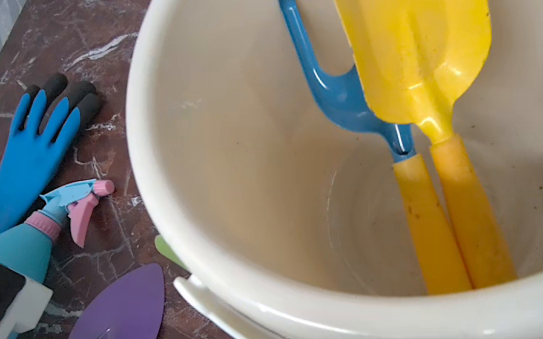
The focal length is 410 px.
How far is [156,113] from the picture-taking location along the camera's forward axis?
0.170 m

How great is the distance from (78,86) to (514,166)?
45.3 cm

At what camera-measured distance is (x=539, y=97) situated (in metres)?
0.255

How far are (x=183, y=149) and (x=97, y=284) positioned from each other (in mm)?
272

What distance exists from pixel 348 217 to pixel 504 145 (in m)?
0.117

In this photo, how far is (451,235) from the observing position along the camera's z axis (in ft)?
0.733

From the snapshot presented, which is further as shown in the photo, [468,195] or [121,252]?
[121,252]

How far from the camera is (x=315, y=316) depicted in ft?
0.339

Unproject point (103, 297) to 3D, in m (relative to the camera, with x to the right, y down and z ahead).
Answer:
(-0.145, 0.106, 0.350)

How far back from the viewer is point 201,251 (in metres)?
0.126

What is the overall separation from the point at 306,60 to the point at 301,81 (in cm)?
2.3

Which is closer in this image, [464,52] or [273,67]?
[464,52]

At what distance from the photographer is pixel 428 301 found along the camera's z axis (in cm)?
9.5

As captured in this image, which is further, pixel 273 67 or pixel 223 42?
pixel 273 67

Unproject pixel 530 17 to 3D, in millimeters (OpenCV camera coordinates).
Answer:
(140, -74, 228)

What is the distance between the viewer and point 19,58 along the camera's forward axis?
0.626m

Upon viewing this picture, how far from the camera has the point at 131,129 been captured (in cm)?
16.7

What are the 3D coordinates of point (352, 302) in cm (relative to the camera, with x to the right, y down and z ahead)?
(2.1, 3.3, 10.2)

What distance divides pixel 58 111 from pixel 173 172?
0.387 meters

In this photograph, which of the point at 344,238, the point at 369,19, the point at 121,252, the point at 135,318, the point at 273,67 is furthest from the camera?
the point at 121,252

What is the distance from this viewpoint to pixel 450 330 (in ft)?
0.294

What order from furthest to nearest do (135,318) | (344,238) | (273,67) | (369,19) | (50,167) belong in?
1. (50,167)
2. (135,318)
3. (344,238)
4. (273,67)
5. (369,19)

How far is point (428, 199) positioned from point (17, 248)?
14.70 inches
